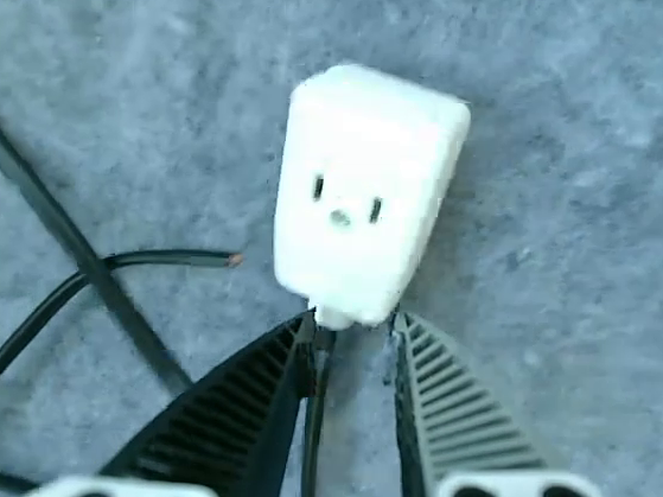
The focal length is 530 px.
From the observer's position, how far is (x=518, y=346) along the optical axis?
132mm

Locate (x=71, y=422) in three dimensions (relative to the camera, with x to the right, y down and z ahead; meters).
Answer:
(-0.074, 0.049, 0.153)

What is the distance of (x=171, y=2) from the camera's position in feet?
0.35

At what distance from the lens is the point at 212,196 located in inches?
4.79

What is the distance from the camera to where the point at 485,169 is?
11.5 centimetres

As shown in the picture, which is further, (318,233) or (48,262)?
(48,262)

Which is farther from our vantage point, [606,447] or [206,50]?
[606,447]

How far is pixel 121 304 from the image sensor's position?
13.2 cm

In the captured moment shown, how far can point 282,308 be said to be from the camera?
0.13 meters

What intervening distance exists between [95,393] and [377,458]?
0.262ft

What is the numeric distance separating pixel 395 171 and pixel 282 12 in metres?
0.04

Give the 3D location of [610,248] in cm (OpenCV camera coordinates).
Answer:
(6.3, 0.0, 12.0)

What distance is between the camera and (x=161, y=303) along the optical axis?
0.441 ft

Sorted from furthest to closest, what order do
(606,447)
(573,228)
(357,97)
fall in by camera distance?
(606,447) → (573,228) → (357,97)

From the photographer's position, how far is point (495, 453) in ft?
0.27

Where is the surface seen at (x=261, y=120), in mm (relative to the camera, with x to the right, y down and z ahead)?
(-15, -27, 114)

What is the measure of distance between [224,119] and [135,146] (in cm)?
2.1

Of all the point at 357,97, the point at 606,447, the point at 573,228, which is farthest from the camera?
the point at 606,447

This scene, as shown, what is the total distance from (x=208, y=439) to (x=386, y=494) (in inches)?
3.37

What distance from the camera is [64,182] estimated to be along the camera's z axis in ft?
0.41

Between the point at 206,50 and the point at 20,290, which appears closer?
the point at 206,50

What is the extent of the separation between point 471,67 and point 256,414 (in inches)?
3.08

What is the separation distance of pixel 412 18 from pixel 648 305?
0.09m
